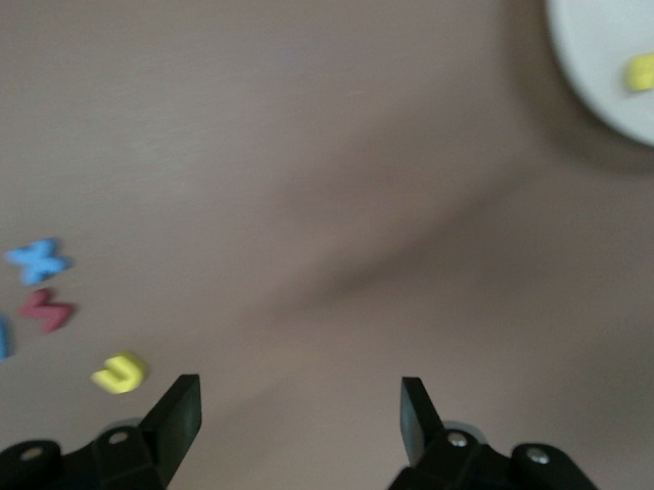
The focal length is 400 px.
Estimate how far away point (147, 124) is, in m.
0.23
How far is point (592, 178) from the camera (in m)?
0.25
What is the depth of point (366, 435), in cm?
29.4
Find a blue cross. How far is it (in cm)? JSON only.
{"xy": [37, 259], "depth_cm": 24.3}
